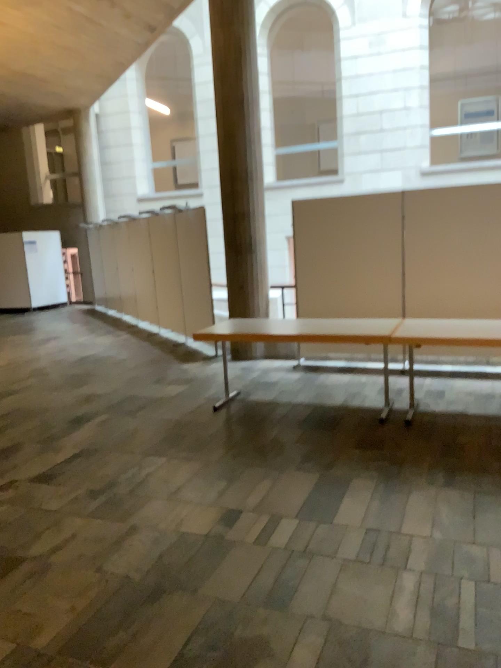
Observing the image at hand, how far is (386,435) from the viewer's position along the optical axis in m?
4.18

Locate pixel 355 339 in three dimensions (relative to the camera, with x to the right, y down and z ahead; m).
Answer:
(0.83, 0.06, 4.48)

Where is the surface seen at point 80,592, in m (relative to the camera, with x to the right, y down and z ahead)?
(-0.76, 1.16, 2.51)

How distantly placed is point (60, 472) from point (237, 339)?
68.9 inches

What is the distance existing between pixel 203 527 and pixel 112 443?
5.06 feet

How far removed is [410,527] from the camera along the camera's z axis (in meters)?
2.91

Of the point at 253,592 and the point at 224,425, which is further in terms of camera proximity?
the point at 224,425

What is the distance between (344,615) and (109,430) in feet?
9.28

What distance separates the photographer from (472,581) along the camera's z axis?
2.44 meters

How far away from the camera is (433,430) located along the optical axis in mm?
4223

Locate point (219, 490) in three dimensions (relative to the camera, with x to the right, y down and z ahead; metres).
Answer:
(-0.20, 0.97, 3.44)

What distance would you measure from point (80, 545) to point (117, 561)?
0.92 ft

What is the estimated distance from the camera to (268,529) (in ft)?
9.70

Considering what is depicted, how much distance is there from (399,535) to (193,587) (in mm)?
1070

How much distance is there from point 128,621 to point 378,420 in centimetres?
275

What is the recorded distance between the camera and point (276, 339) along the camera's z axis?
15.3ft

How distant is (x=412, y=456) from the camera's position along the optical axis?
12.4ft

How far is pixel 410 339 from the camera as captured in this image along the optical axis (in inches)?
170

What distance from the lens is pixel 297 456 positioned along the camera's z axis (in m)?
3.91
